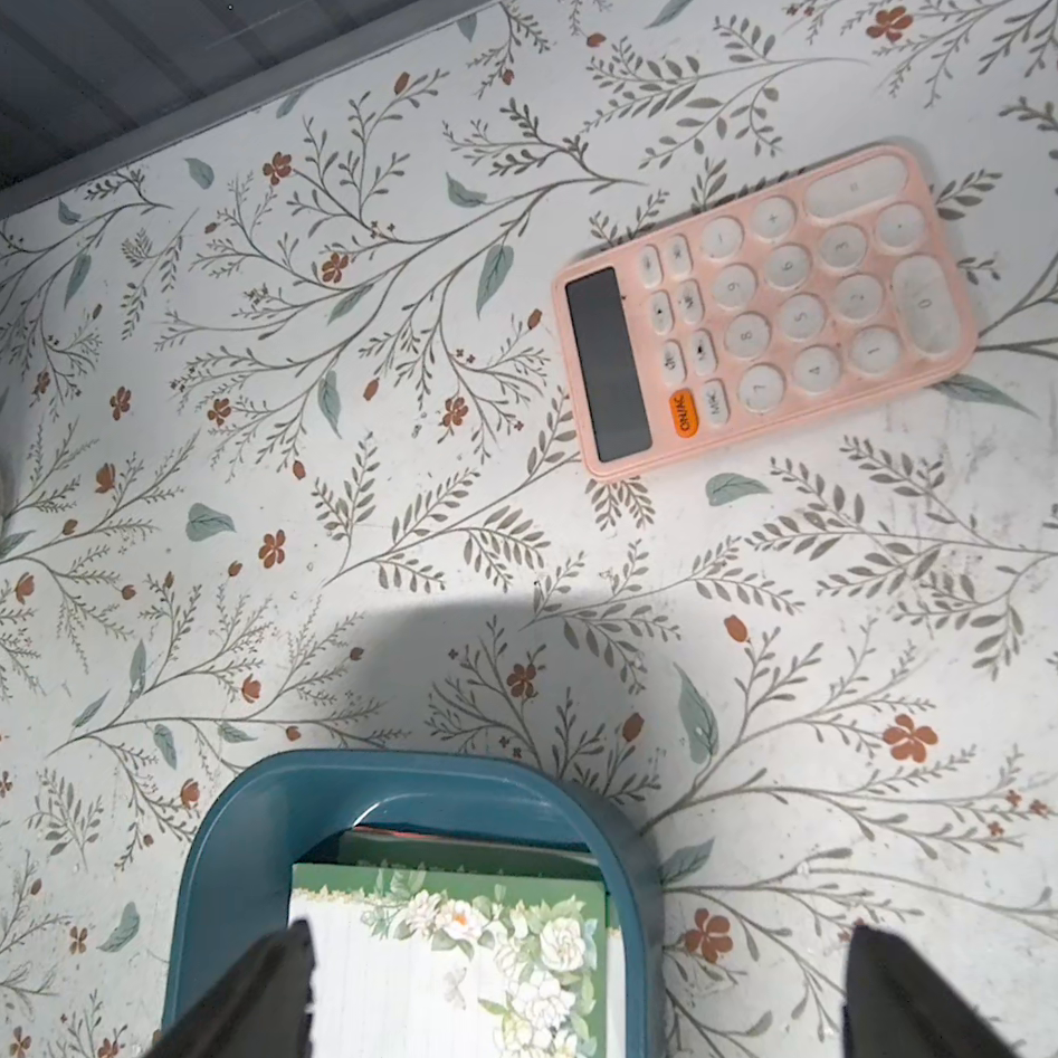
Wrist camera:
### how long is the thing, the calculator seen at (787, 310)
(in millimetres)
141

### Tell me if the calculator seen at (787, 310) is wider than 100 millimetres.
nope

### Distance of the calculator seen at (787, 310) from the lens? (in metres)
0.269

